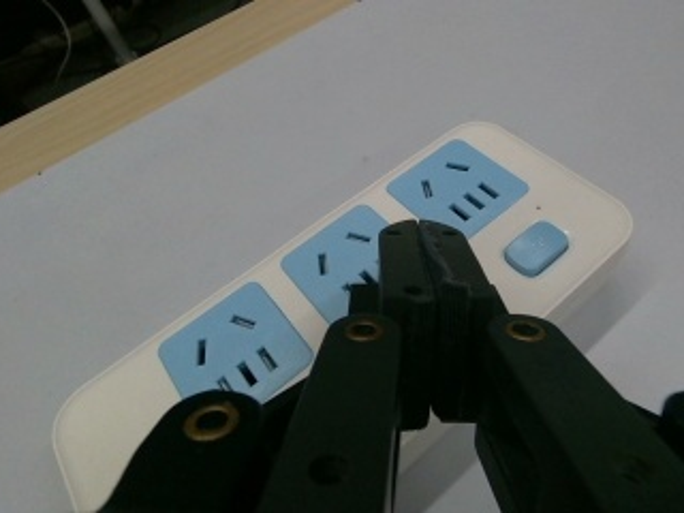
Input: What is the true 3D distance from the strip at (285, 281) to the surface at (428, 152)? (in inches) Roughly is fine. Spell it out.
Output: three inches
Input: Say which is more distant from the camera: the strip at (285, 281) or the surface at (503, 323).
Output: the strip at (285, 281)
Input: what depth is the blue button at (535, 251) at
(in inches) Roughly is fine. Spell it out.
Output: five inches
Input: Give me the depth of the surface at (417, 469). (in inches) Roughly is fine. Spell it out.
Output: five inches
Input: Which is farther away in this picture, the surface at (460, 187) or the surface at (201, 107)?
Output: the surface at (201, 107)
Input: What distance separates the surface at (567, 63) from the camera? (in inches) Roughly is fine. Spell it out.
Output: eight inches
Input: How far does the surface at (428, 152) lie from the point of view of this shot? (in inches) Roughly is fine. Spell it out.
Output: six inches
